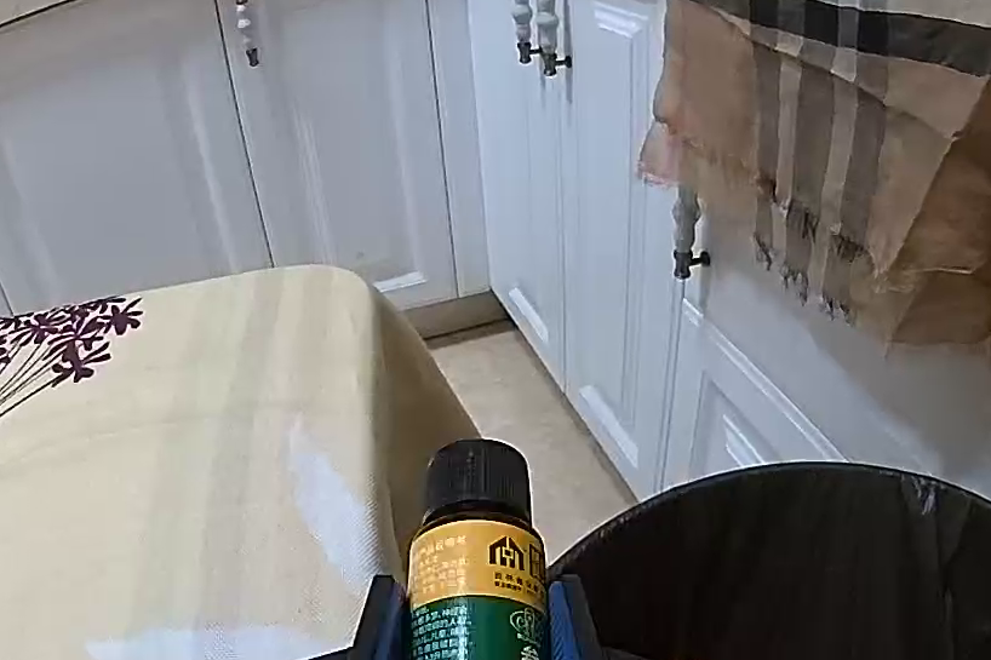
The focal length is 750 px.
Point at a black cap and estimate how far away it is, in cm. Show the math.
Pixel: (476, 476)
Edge pixels: (426, 476), (528, 480)
Size in pixels = sqrt((528 - 426)^2 + (480 - 476)^2) = 102 px
True size: about 1.8 cm
Distance = focal length * true size / size in pixels = 750 * 1.8 / 102 = 13.2 cm
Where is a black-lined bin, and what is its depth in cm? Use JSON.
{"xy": [901, 604], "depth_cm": 28.2}
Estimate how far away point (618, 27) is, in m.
0.600
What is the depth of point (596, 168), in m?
0.736
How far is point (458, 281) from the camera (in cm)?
127.0
